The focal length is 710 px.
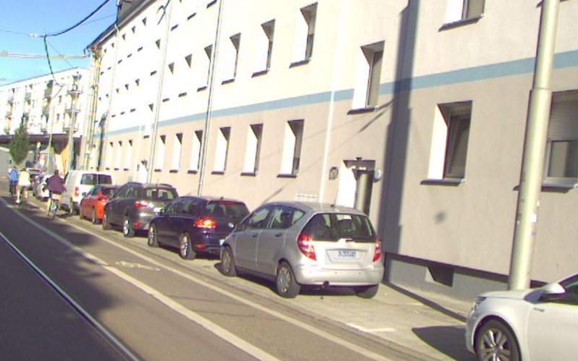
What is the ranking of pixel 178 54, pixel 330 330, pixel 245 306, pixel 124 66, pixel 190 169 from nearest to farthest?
pixel 330 330 → pixel 245 306 → pixel 190 169 → pixel 178 54 → pixel 124 66

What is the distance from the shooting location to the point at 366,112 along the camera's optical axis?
1719cm

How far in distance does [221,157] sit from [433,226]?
1185 centimetres

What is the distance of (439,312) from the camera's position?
39.5 feet

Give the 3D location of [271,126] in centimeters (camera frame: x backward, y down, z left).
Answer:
(-2132, -154, 55)

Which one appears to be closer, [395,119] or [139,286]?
[139,286]

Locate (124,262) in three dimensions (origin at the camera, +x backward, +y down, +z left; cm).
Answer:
(-1407, 160, 332)

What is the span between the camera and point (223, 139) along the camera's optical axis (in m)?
25.0

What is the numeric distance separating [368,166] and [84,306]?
10.0 metres

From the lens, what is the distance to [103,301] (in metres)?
8.84

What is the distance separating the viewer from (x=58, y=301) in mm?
8276

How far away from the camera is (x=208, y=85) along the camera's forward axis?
86.6 ft

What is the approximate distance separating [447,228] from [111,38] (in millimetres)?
36025

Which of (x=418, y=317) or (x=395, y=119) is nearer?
(x=418, y=317)

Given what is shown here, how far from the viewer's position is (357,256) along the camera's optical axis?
12.2 metres

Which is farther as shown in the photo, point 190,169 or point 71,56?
point 71,56

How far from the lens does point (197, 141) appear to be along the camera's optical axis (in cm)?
2736

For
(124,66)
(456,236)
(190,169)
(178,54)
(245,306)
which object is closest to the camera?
(245,306)

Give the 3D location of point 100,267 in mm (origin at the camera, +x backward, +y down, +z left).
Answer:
(-12447, 1490, 3382)

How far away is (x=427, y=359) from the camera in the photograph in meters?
8.46

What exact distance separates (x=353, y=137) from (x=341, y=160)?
695 millimetres

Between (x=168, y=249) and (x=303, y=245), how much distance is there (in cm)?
800

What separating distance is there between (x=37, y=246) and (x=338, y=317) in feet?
23.1
